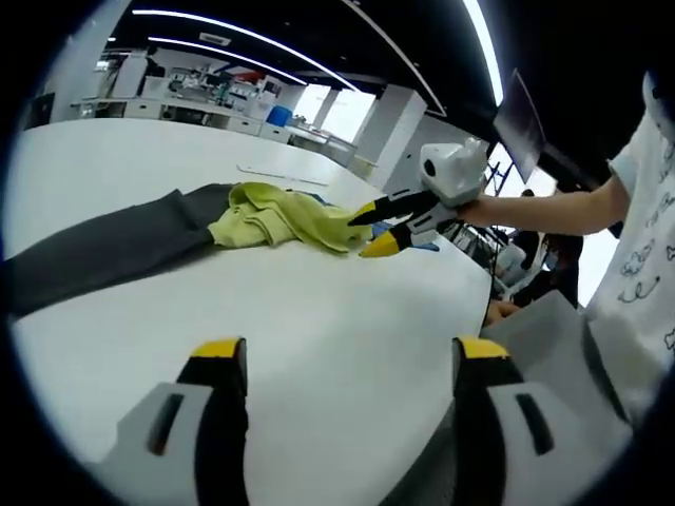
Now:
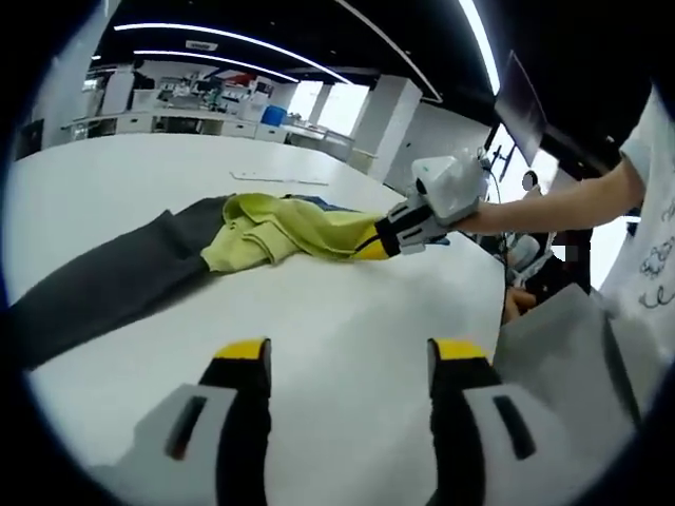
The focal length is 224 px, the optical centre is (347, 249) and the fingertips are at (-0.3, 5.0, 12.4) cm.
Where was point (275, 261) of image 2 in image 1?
[273, 243]
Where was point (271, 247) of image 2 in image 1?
[271, 230]
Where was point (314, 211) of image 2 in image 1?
[314, 204]
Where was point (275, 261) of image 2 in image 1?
[274, 244]
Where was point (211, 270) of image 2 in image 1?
[215, 243]
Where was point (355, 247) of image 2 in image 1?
[347, 241]
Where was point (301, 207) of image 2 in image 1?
[301, 199]
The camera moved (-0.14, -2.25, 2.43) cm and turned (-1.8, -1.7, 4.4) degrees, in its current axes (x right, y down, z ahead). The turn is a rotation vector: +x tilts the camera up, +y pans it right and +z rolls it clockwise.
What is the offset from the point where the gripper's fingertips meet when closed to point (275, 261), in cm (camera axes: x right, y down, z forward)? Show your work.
In image 1: (273, 243)
Lens distortion: small
Without the rotation = (273, 243) rotated by (1.8, 1.7, -4.4) degrees = (280, 241)
Disparity in y = 241 - 261 = -20 px
Pixels from centre = 241 - 249 = -8 px
Depth = (focal length · move down - pixels from centre · move ahead) / disparity = (224 · (-2.25) - (-8) · 2.43) / (-20) = (-504 - (-19.44)) / (-20) = -484.56 / (-20) = 24.2 cm
Right of the camera ≈ -8.1 cm
Down from the camera ≈ 1.3 cm
From the fingertips = (right, down, depth) - fingertips = (-8.1, 1.3, 24.2) - (-0.3, 5.0, 12.4) = (-7.8, -3.7, 11.8) cm
Between the fingers? no
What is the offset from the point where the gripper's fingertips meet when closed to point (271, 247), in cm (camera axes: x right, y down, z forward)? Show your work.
In image 1: (271, 230)
Lens distortion: small
Without the rotation = (271, 230) rotated by (1.8, 1.7, -4.4) degrees = (277, 229)
Disparity in y = 229 - 247 = -18 px
Pixels from centre = 229 - 249 = -20 px
Depth = (focal length · move down - pixels from centre · move ahead) / disparity = (224 · (-2.25) - (-20) · 2.43) / (-18) = (-504 - (-48.6)) / (-18) = -455.4 / (-18) = 25.3 cm
Right of the camera ≈ -8.9 cm
Down from the camera ≈ -0.3 cm
From the fingertips = (right, down, depth) - fingertips = (-8.9, -0.3, 25.3) - (-0.3, 5.0, 12.4) = (-8.6, -5.3, 12.9) cm
Between the fingers? no
